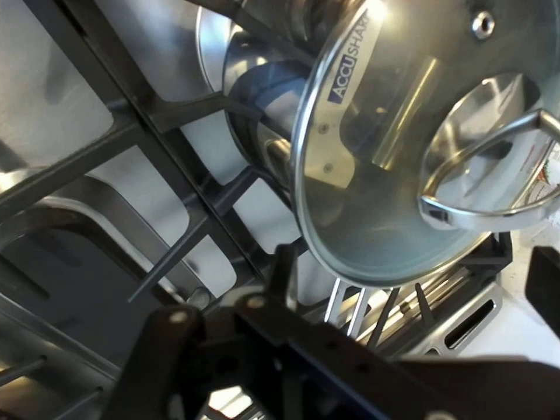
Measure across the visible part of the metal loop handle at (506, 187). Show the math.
Physical span ≈ 4.2 cm
Opposite edges: (479, 141), (529, 225)
Span in the image = √((529 − 479)² + (225 − 141)²) = 98 px
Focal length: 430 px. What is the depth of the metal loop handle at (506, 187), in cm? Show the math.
Depth = focal length × physical span ÷ span in the image = 430 × 4.2 ÷ 98 = 18.4 cm
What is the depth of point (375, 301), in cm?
46.3
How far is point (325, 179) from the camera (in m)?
0.166
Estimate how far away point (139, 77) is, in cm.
24.1
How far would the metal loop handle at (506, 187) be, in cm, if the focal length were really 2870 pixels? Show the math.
Depth = focal length × physical span ÷ span in the image = 2870 × 4.2 ÷ 98 = 123.0 cm
